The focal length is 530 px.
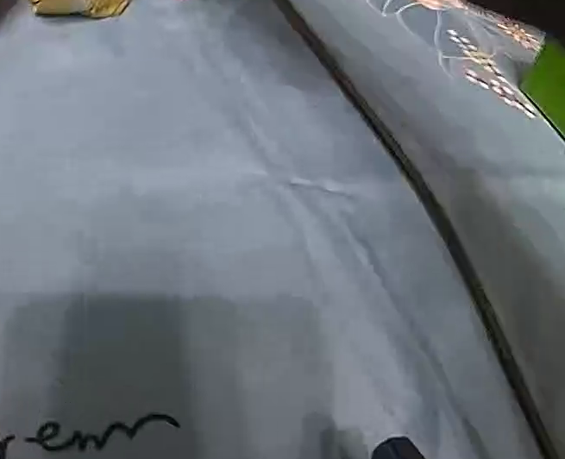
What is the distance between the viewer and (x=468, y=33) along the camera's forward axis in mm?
377

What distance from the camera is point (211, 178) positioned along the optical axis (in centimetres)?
18.9

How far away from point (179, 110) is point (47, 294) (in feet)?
0.335

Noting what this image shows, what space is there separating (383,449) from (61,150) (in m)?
0.145

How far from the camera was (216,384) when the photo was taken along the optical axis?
0.447 ft

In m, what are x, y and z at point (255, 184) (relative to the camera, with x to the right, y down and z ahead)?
(-0.009, -0.016, 0.193)

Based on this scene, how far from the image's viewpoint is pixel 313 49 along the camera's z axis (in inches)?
10.96

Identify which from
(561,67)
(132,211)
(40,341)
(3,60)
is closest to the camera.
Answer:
(40,341)

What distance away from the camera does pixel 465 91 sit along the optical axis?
0.994ft

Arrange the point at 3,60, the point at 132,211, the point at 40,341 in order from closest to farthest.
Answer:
1. the point at 40,341
2. the point at 132,211
3. the point at 3,60

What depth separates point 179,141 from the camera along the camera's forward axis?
0.649 feet

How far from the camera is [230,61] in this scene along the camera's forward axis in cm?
24.9

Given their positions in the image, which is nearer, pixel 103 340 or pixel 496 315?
pixel 103 340

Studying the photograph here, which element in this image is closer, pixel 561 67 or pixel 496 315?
pixel 496 315

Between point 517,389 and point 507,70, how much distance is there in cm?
26.5

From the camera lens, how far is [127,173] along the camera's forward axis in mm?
179

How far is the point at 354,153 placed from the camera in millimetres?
224

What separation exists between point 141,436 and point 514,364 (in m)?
0.129

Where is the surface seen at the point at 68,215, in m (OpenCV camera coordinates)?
(-0.068, -0.005, 0.160)

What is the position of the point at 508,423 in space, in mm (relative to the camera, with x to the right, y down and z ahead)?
(77, 59, 155)

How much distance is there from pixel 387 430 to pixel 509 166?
17.1 cm

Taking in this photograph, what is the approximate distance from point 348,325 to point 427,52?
0.760 ft

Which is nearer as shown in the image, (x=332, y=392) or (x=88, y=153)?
(x=332, y=392)
